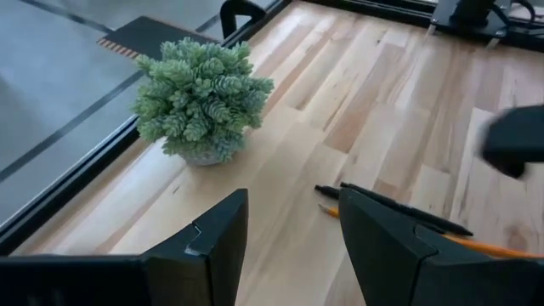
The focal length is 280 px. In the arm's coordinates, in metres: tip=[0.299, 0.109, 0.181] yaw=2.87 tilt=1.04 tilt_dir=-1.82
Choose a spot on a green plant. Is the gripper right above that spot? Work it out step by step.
Green plant: at (201, 100)
Spot straight below the gripper: (293, 305)
Error right in the image ≈ -0.089 m
Error up in the image ≈ 0.165 m
Image right, in the arm's axes = (cos(yaw), sin(yaw)) = (cos(2.87), sin(2.87)) = (-0.963, 0.268)
Image up, in the arm's axes = (-sin(yaw), cos(yaw)) = (-0.268, -0.963)
Move = error right * image right + error up * image up = -0.089 * (-0.963, 0.268) + 0.165 * (-0.268, -0.963) = (0.041, -0.183) m
New position = tip + move = (0.299, 0.109) + (0.041, -0.183) = (0.340, -0.074) m
Distance to move = sqrt(0.041^2 + (-0.183)^2) = 0.188 m
Lined up (within 0.02 m)? 0.188 >= 0.02, so no
